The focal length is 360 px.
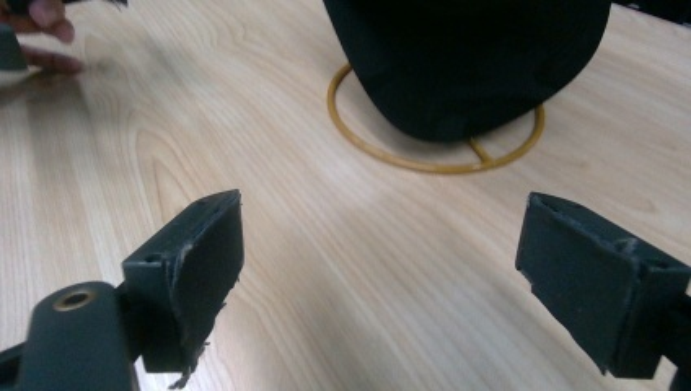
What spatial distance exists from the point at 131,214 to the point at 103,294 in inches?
6.51

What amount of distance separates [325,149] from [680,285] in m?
0.20

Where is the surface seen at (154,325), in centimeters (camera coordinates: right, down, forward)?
(-3.5, 2.4, 6.5)

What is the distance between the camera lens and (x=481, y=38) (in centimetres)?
19.5

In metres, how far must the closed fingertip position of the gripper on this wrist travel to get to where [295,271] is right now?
0.08

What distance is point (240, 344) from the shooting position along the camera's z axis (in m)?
0.16

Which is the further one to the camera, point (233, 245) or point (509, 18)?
point (509, 18)

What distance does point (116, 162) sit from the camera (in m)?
0.23

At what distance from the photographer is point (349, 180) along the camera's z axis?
0.724 ft

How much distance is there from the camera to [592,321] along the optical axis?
0.07 meters

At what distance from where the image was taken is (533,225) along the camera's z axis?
0.09 m

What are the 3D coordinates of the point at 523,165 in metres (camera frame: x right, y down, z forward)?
(0.115, -0.019, 0.228)

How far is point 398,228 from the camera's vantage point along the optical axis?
0.20 metres

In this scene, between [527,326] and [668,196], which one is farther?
[668,196]

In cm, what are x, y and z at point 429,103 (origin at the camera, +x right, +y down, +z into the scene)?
(4.7, -5.1, 19.8)

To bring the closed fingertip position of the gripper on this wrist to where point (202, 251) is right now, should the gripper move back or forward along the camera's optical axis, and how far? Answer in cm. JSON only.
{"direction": "back", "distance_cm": 3.9}

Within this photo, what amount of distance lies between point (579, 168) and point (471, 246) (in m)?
0.10

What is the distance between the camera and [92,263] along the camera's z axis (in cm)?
18.4

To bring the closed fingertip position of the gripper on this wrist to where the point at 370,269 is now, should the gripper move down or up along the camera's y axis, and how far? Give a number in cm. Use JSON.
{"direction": "down", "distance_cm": 3.1}

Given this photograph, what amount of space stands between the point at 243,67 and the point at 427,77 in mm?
181

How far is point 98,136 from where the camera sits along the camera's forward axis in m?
0.25

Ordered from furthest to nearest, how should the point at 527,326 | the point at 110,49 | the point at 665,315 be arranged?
the point at 110,49 > the point at 527,326 > the point at 665,315

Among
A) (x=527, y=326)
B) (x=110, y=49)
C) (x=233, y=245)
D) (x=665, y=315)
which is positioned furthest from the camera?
(x=110, y=49)

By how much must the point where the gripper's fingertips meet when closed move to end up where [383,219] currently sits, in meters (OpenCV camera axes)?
(0.013, 0.007, 0.089)

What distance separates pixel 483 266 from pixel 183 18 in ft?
1.25

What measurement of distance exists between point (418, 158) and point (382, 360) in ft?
0.42

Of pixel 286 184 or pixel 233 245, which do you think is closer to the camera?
pixel 233 245
